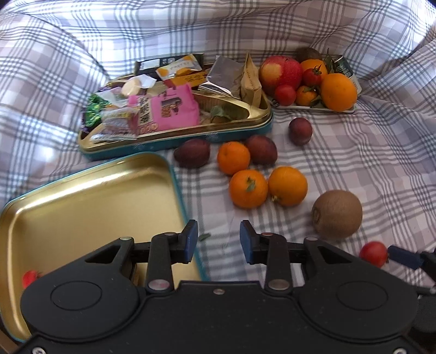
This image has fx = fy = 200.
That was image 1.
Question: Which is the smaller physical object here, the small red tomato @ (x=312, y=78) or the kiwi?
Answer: the small red tomato

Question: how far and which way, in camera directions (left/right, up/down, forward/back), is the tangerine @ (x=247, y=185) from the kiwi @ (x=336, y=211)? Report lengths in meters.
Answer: left: 0.084 m; up: 0.024 m; forward: 0.031 m

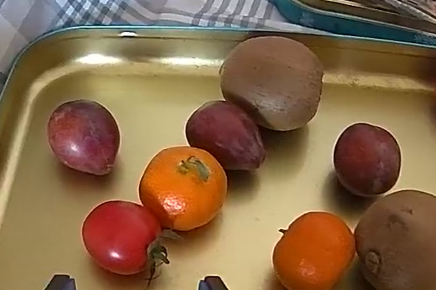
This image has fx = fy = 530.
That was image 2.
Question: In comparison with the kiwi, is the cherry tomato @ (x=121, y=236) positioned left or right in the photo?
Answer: left

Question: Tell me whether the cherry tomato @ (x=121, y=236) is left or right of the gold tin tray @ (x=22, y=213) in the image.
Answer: right

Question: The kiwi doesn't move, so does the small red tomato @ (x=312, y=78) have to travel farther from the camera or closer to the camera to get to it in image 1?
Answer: closer

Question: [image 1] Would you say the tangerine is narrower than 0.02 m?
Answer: no

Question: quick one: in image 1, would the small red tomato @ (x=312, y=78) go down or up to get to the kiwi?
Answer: down

